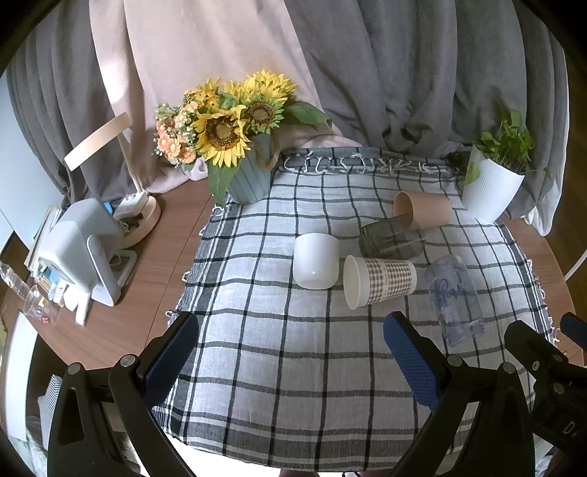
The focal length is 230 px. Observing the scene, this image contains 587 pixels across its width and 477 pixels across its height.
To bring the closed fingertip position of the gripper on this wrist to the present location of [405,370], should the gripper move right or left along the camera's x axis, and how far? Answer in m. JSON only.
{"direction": "right", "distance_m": 0.049}

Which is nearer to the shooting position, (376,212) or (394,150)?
(376,212)

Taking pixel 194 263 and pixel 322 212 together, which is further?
pixel 322 212

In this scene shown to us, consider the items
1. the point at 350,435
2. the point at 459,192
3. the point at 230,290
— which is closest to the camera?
the point at 350,435

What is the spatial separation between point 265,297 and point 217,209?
0.847 ft

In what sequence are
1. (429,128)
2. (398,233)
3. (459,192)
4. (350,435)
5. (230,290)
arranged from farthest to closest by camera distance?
1. (459,192)
2. (429,128)
3. (230,290)
4. (398,233)
5. (350,435)

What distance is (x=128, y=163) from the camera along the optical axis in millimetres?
477

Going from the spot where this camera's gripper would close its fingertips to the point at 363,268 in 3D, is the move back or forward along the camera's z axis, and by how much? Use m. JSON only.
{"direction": "forward", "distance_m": 0.138}

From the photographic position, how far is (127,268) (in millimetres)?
395

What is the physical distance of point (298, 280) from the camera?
12.01 inches

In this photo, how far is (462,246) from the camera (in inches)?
13.48

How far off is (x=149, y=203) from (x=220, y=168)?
1.036 feet

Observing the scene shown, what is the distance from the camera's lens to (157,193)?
1.929 ft

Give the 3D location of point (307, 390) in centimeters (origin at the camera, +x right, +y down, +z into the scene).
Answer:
(2.0, 17.5, 24.0)

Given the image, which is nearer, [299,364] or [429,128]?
[299,364]

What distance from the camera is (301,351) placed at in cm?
27.4

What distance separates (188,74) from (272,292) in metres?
0.488

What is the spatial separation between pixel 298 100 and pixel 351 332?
458 mm

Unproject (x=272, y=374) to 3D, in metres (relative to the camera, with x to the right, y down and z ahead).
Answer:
(-0.023, 0.160, 0.258)

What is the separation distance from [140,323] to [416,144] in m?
0.707

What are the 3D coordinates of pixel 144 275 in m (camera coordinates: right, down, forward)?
(-0.301, 0.055, 0.393)

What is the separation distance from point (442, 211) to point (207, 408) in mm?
490

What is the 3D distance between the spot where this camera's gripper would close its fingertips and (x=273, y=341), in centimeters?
18.2

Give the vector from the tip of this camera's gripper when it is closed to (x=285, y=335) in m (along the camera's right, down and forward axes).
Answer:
(-0.007, 0.082, 0.161)

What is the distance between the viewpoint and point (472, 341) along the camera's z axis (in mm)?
233

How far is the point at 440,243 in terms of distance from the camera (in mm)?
355

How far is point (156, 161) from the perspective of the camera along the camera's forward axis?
569 millimetres
